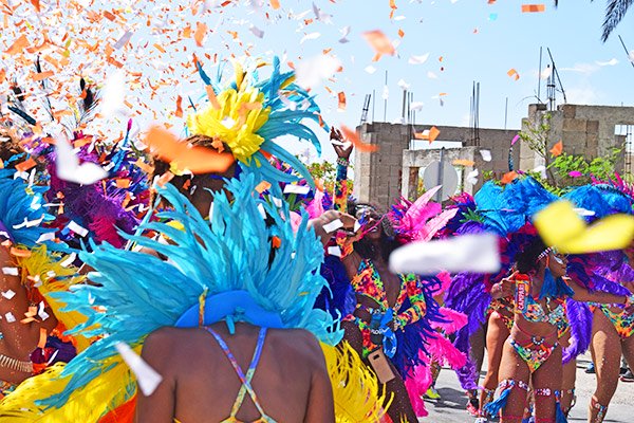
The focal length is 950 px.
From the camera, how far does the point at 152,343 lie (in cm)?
262

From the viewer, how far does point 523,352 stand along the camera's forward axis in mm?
6180

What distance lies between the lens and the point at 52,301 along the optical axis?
13.5ft

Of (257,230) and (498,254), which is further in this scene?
(498,254)

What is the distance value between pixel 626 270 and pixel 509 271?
1.40 metres

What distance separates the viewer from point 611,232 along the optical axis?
7.19 meters

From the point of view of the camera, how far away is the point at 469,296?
7.28m

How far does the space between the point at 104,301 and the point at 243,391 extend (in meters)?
0.57

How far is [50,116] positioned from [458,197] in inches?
134

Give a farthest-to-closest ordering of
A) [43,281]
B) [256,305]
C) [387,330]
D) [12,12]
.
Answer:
[387,330] → [12,12] → [43,281] → [256,305]

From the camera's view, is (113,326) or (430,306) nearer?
(113,326)

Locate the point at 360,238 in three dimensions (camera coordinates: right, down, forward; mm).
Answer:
(287, 176, 6246)

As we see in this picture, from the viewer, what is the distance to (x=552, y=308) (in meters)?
6.28

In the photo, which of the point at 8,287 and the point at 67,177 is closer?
the point at 8,287

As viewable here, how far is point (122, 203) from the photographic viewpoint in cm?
615

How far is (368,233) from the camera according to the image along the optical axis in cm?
627

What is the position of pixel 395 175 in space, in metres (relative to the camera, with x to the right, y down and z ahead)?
(2.40, -1.11, 29.09)

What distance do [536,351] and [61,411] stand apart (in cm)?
391

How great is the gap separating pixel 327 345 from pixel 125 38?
168 cm

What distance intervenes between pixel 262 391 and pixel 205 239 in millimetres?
518

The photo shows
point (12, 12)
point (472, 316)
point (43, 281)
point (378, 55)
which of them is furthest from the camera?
point (472, 316)

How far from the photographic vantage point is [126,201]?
242 inches

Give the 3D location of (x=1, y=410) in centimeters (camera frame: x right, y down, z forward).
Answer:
(-101, 64, 305)
